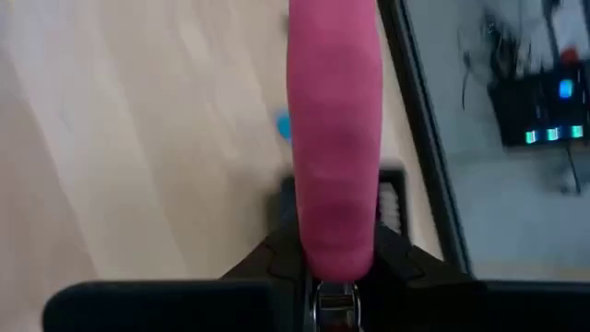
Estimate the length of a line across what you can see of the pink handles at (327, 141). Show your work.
True size ≈ 1.8 cm
Edge pixels: (292, 141), (380, 141)
Size in pixels = 380 - 292 = 88 px
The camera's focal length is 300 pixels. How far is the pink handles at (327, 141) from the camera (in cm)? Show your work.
Depth = focal length * true size / size in pixels = 300 * 1.8 / 88 = 6.1 cm
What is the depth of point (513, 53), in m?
2.09
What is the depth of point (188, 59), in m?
0.21
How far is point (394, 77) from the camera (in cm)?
31.4
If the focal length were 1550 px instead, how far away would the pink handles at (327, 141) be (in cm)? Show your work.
Depth = focal length * true size / size in pixels = 1550 * 1.8 / 88 = 31.7 cm
